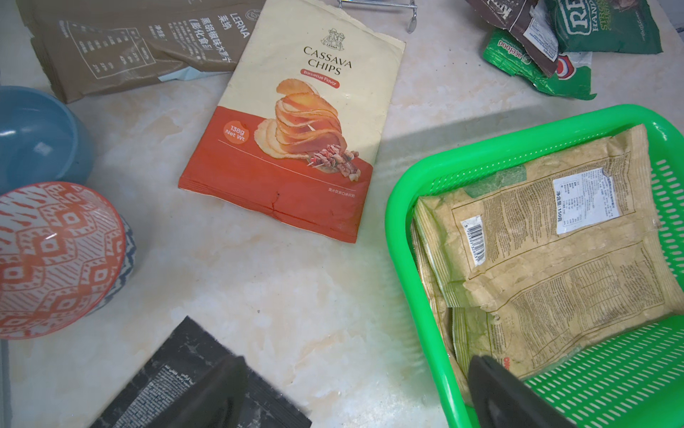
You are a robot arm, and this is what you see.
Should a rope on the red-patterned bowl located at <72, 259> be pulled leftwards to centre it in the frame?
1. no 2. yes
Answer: 1. no
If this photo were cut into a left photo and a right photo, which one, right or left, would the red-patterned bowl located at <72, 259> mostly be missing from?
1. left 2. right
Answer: 2. right
